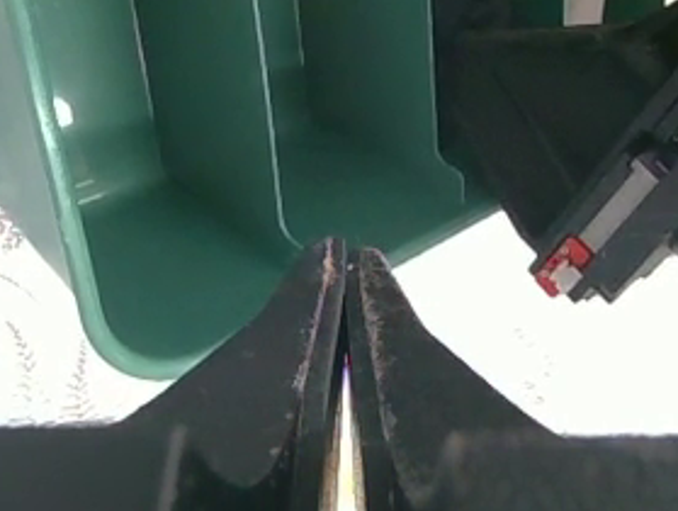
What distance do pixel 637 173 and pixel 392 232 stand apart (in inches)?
3.05

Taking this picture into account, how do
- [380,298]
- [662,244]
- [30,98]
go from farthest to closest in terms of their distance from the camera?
1. [662,244]
2. [30,98]
3. [380,298]

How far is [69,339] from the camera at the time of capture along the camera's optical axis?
1.024 ft

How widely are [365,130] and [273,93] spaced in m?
0.04

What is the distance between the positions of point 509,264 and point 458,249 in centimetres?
4.2

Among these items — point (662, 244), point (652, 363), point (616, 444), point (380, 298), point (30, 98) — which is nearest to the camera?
point (616, 444)

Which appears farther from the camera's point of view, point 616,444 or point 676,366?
point 676,366

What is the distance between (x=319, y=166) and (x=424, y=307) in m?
0.14

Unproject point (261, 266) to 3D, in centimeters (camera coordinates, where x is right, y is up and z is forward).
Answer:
(-2.1, -0.2, 25.8)

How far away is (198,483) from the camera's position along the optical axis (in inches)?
1.57

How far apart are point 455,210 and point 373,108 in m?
0.04

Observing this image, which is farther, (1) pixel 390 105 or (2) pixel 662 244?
(1) pixel 390 105

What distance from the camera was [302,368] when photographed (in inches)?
3.76

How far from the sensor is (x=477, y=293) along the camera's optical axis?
1.469 ft

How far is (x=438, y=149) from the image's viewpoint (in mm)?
284

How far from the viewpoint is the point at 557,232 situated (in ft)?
0.82

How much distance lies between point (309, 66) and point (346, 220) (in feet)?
0.21

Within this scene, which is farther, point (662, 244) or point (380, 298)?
point (662, 244)

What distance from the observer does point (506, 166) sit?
28.1 cm

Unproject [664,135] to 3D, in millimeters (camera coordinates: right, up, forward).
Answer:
(80, 30, 231)

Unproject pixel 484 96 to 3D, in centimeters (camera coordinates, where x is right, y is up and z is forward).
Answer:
(4.4, 4.8, 28.4)

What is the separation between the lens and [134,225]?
0.925 feet

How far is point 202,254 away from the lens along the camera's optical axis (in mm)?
265
